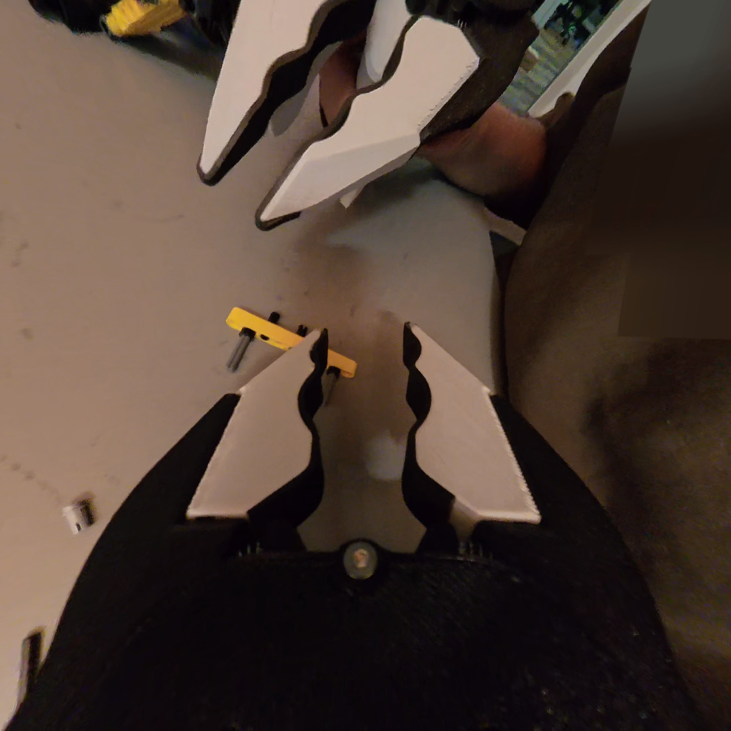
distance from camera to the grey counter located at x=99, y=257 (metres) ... 0.139
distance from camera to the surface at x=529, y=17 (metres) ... 0.120
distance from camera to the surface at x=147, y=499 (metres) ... 0.065
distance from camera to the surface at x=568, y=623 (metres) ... 0.045
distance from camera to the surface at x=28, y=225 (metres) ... 0.131
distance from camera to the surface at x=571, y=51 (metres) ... 3.879
